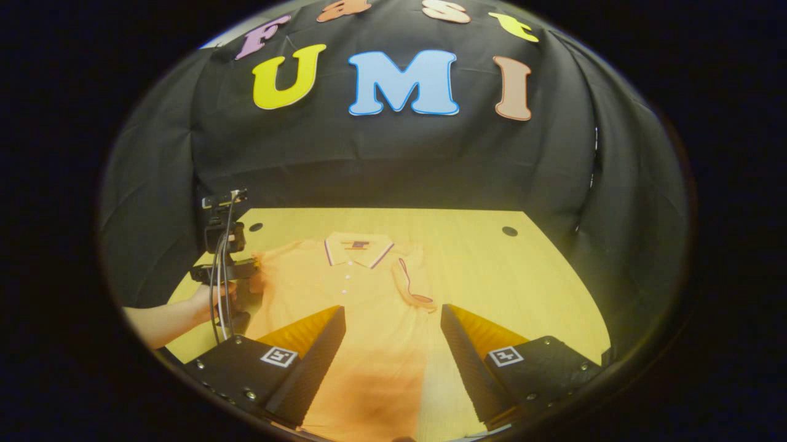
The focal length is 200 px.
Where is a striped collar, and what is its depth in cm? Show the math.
Position in the image: (359, 247)
Edges: (325, 248), (387, 252)
Size in pixels = √((387 - 325)² + (252 - 248)²) = 62 px
Real size ≈ 15.6 cm
Distance = focal length × real size / size in pixels = 200 × 15.6 / 62 = 50.3 cm
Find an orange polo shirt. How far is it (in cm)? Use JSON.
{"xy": [353, 271], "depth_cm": 41.7}
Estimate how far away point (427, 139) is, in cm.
57.0
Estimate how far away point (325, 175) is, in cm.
64.4
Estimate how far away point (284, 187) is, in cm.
66.4
